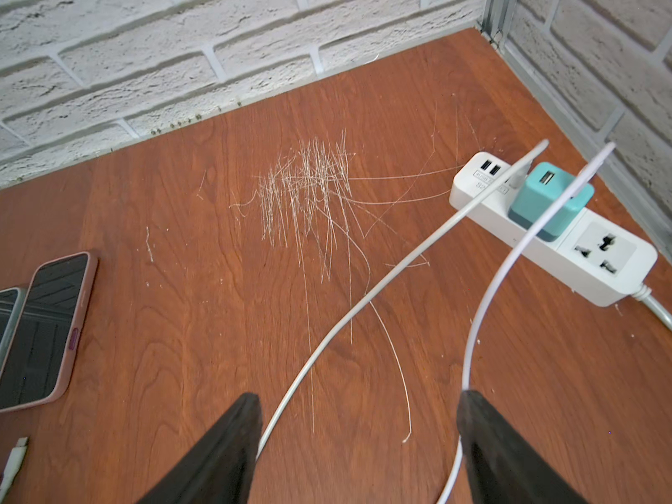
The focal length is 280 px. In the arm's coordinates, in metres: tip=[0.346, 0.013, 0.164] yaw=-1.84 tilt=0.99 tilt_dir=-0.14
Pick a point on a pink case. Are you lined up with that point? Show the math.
Pink case: pixel (71, 344)
Where the gripper would land if it went straight down: (398, 415)
Error right in the image ≈ -0.336 m
Error up in the image ≈ 0.057 m
Image right, in the arm's axes = (cos(yaw), sin(yaw)) = (cos(-1.84), sin(-1.84)) = (-0.266, -0.964)
Image up, in the arm's axes = (-sin(yaw), cos(yaw)) = (0.964, -0.266)
Move = error right × image right + error up × image up = -0.336 × (-0.266, -0.964) + 0.057 × (0.964, -0.266) = (0.144, 0.309) m
Goal = tip + move = (0.346, 0.013) + (0.144, 0.309) = (0.490, 0.322) m
Distance to move = √(0.144² + 0.309²) = 0.341 m
Lined up (within 0.02 m)? 0.341 ≥ 0.02, so no
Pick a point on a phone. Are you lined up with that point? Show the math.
Phone: pixel (38, 365)
Where the gripper would land if it went straight down: (398, 415)
Error right in the image ≈ -0.364 m
Error up in the image ≈ 0.038 m
Image right, in the arm's axes = (cos(yaw), sin(yaw)) = (cos(-1.84), sin(-1.84)) = (-0.266, -0.964)
Image up, in the arm's axes = (-sin(yaw), cos(yaw)) = (0.964, -0.266)
Move = error right × image right + error up × image up = -0.364 × (-0.266, -0.964) + 0.038 × (0.964, -0.266) = (0.133, 0.341) m
Goal = tip + move = (0.346, 0.013) + (0.133, 0.341) = (0.479, 0.354) m
Distance to move = √(0.133² + 0.341²) = 0.366 m
Lined up (within 0.02 m)? 0.366 ≥ 0.02, so no
